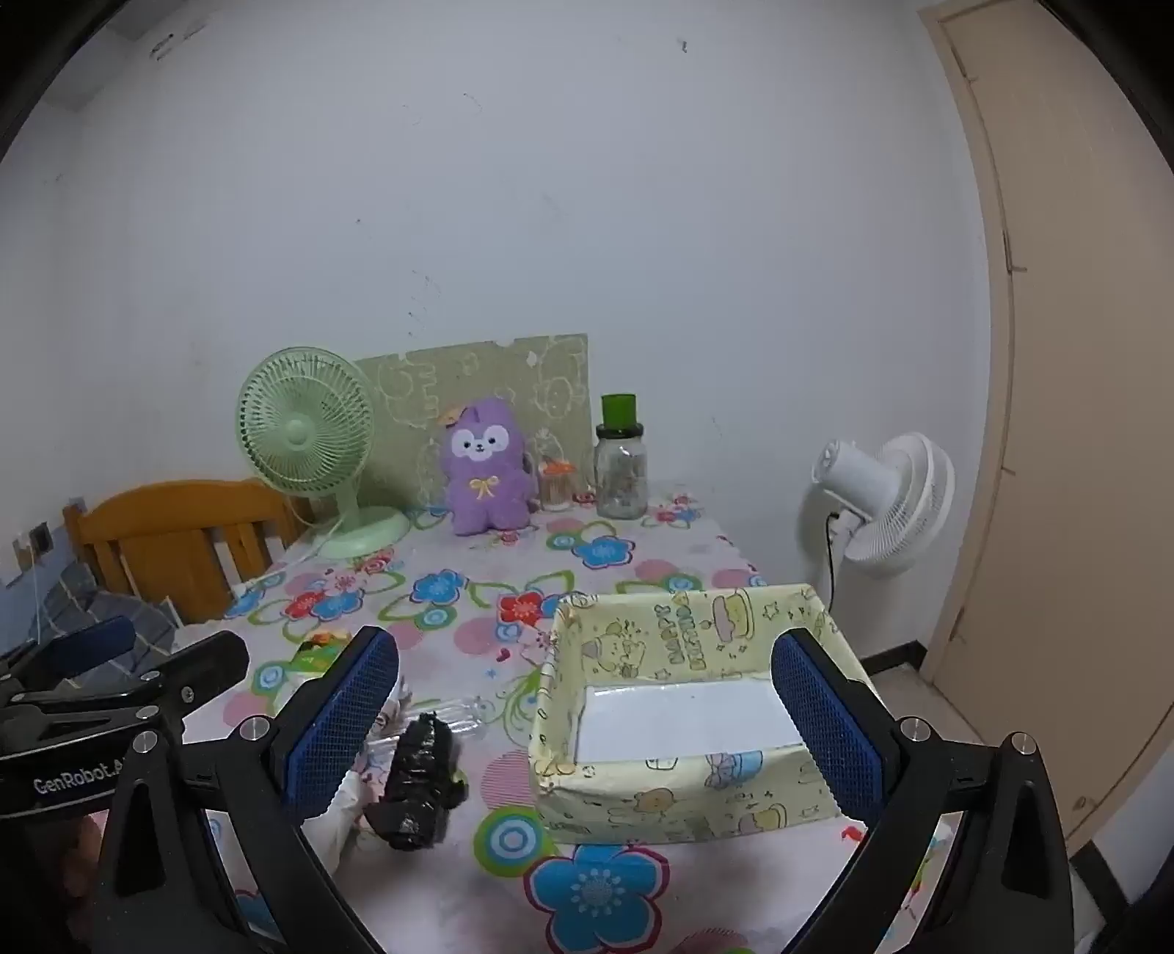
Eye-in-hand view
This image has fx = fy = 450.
### Measured against the plush near [483, 448], does the pale yellow cartoon-print paper box near [719, 634] sit left or right in the frame?
right

### the spot where the pale yellow cartoon-print paper box near [719, 634] is: what camera-relative move (left/right, up/down, forward/back) gets the green fan near [303, 405] there? Measure in cm. Roughly is fine.
right by 47; down by 23; back by 18

### Can you tell me if the plush near [483, 448] is too wide for a gripper that opens to 8 cm? (yes/no)
yes

